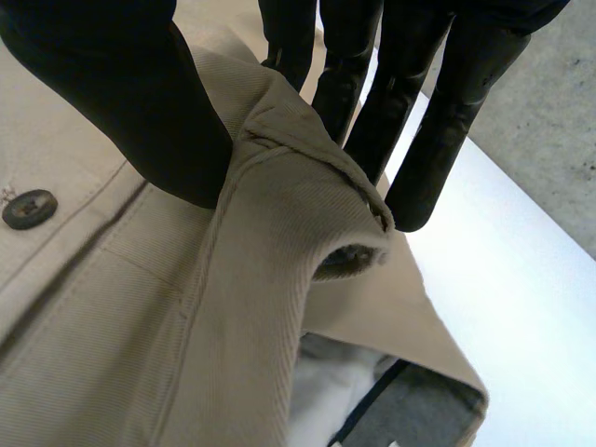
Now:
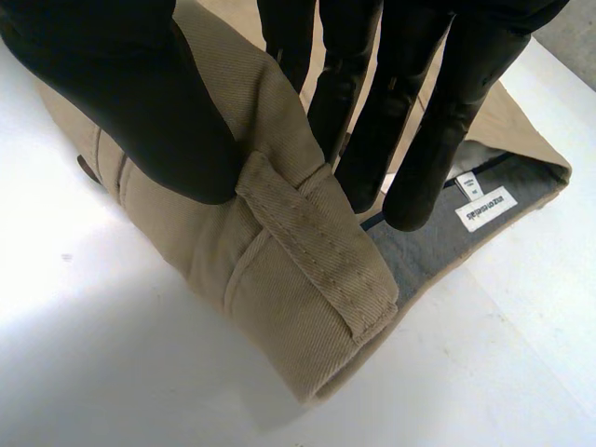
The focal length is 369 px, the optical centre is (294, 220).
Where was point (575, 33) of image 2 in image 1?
[505, 135]
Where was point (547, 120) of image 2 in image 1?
[478, 232]
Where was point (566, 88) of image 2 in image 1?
[500, 193]
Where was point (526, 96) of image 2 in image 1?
[457, 202]
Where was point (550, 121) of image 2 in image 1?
[482, 233]
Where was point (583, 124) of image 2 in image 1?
[517, 235]
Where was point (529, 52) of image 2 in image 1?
[461, 150]
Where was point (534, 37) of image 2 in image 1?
[467, 134]
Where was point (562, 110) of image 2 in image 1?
[494, 219]
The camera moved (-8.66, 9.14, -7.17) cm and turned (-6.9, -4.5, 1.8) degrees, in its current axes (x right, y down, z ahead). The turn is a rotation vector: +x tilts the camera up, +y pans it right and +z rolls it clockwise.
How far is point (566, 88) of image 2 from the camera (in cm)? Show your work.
In image 1: (500, 193)
Lens distortion: small
Without the rotation = (500, 193) rotated by (6.9, 4.5, -1.8) degrees = (542, 138)
Disparity in y = 138 - 88 = 50 px
Pixels from centre = 138 - 220 = -82 px
Depth = (focal length * move down - pixels from centre * move ahead) / disparity = (369 * 9.14 - (-82) * (-7.17)) / 50 = (3372.66 - 587.94) / 50 = 2784.72 / 50 = 55.7 cm
